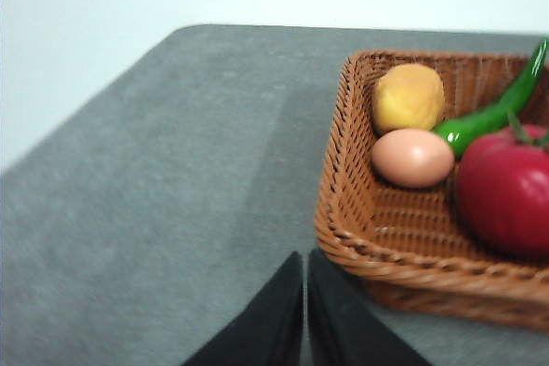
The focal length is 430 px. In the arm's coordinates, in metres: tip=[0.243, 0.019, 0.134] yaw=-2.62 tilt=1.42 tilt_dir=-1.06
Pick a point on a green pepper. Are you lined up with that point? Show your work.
Green pepper: pixel (491, 114)
Going straight down, the gripper lands: below the picture
Offset right in the picture: about 0.159 m
Offset up in the picture: about 0.245 m
Picture right, in the arm's axes = (cos(yaw), sin(yaw)) = (cos(-2.62), sin(-2.62)) = (-0.867, -0.498)
Picture up, in the arm's axes = (-sin(yaw), cos(yaw)) = (0.498, -0.867)
Move = offset right * picture right + offset up * picture up = 0.159 * (-0.867, -0.498) + 0.245 * (0.498, -0.867) = (-0.016, -0.292) m
Target = tip + move = (0.243, 0.019) + (-0.016, -0.292) = (0.227, -0.273) m
Length of the move = sqrt((-0.016)^2 + (-0.292)^2) = 0.292 m
Lined up (within 0.02 m)? 0.292 >= 0.02, so no
